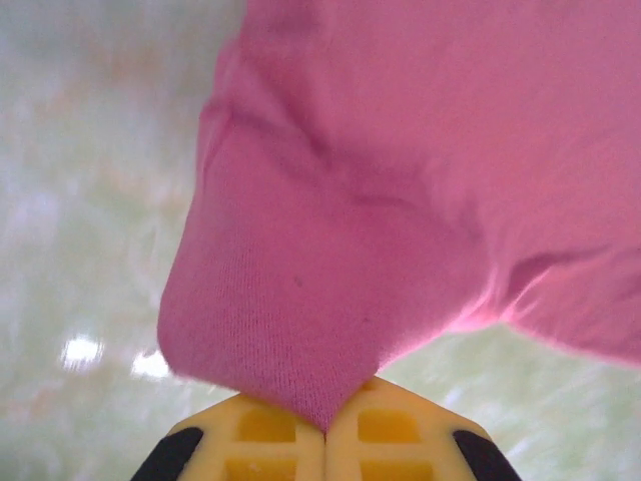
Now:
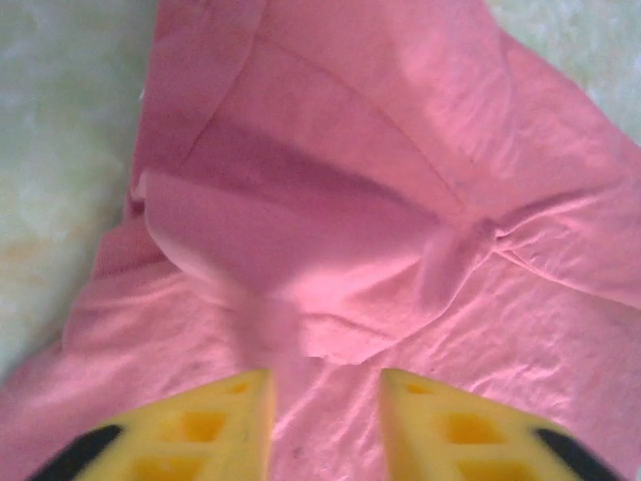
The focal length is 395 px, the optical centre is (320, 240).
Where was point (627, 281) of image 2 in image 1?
out of view
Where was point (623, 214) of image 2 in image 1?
out of view
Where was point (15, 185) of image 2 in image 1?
[140, 17]
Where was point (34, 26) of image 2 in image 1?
out of view
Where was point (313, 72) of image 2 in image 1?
out of view
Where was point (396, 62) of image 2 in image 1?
out of view
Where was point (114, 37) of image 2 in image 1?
out of view
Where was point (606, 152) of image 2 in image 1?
out of view
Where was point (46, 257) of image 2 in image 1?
[161, 64]
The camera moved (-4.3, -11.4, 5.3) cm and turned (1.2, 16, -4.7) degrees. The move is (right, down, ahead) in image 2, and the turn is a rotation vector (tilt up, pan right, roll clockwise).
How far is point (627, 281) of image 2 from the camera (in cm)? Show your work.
Match in image 1: out of view, so can't triangulate
Depth by eye ~ 39.5 cm
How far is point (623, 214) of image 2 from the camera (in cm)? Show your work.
Match in image 1: out of view, so can't triangulate
Depth by eye ~ 37.4 cm
